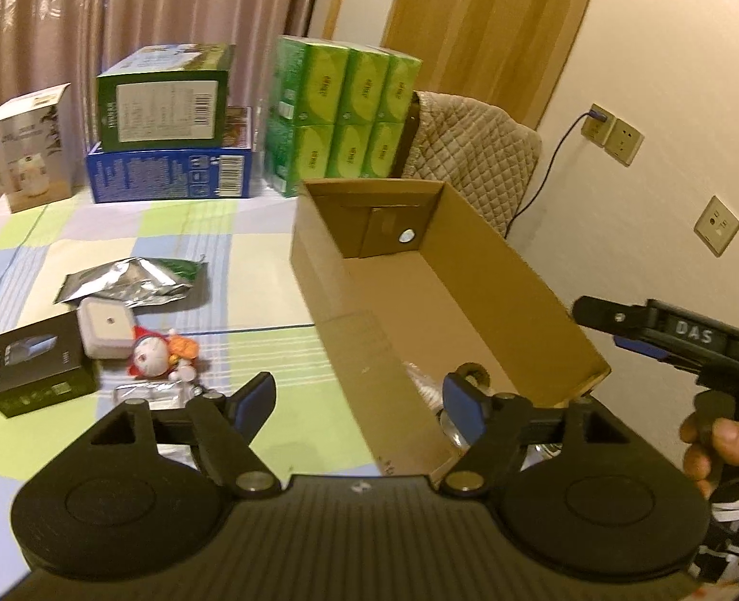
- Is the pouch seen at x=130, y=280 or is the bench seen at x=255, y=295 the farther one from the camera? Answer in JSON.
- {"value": "bench"}
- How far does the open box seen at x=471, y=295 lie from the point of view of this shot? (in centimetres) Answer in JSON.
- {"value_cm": 46.8}
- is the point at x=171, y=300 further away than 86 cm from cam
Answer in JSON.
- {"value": false}
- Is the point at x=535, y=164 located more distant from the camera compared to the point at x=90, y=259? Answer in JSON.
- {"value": true}
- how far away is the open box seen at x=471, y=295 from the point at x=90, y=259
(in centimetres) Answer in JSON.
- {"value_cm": 52.1}
